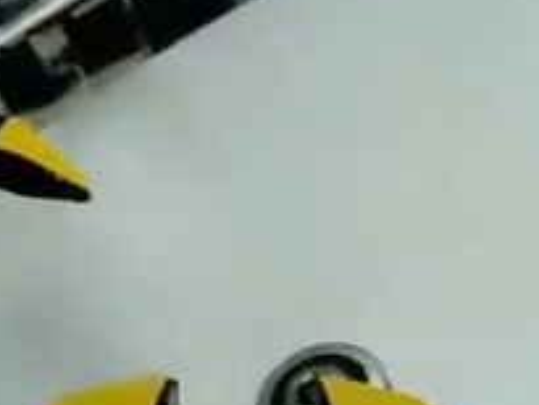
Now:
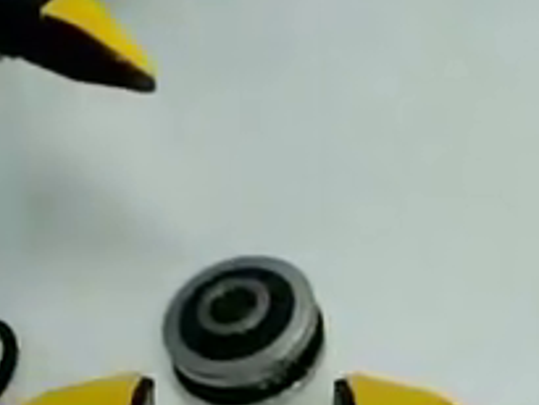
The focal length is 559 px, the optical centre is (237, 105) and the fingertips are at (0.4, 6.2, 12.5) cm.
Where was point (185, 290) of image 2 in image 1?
[267, 378]
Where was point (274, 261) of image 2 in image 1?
[341, 345]
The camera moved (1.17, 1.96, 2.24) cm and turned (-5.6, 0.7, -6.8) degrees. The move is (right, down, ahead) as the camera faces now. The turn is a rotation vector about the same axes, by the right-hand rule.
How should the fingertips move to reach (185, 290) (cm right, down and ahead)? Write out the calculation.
Same point in image 1: (267, 378)
Lens distortion: large, but it mostly cancels out here
Corrected for the turn = (267, 378) rotated by (5.6, -0.7, 6.8) degrees = (231, 314)
Shift in x = 231 − 185 = 46 px
Pixels from centre = 231 − 237 = -6 px
Depth = (focal length × move right − pixels from centre × move ahead) ÷ shift = (559 × 1.17 − (-6) × 2.24) ÷ 46 = (654.03 − (-13.44)) ÷ 46 = 667.47 ÷ 46 = 14.5 cm
Right of the camera ≈ -1.4 cm
Down from the camera ≈ 5.0 cm
Offset = (right, down, depth) − fingertips = (-1.4, 5.0, 14.5) − (0.4, 6.2, 12.5) = (-1.8, -1.2, 2.0) cm
Is that point where the fingertips would close? no
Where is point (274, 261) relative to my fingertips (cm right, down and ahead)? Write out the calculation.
Same point in image 1: (341, 345)
Lens distortion: too large to triangulate
Depth by eye ≈ 15.0 cm
Right of the camera = (x − centre x) × depth ÷ focal length = (274 − 237) × 15.0 ÷ 559 = 1.0 cm
Down from the camera = (y − centre y) × depth ÷ focal length = (261 − 105) × 15.0 ÷ 559 = 4.2 cm
Offset = (right, down, depth) − fingertips = (1.0, 4.2, 15.0) − (0.4, 6.2, 12.5) = (0.6, -2.0, 2.5) cm
Is that point where the fingertips would close? no
